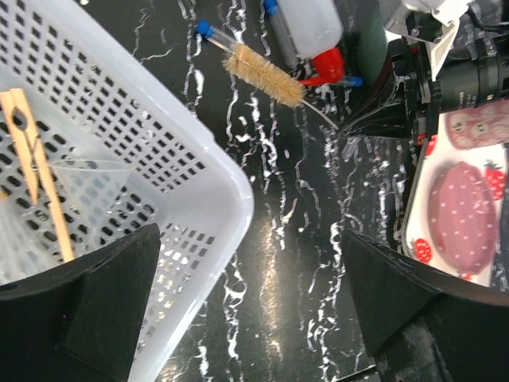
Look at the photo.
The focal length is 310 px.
the red cap at pixel (329, 64) offset left or right of the gripper:
right by 0.092 metres
left or right from the fingertips to the white basket at pixel (89, 91):
left
the red cap at pixel (329, 64) approach depth from the gripper tips:
0.289 metres
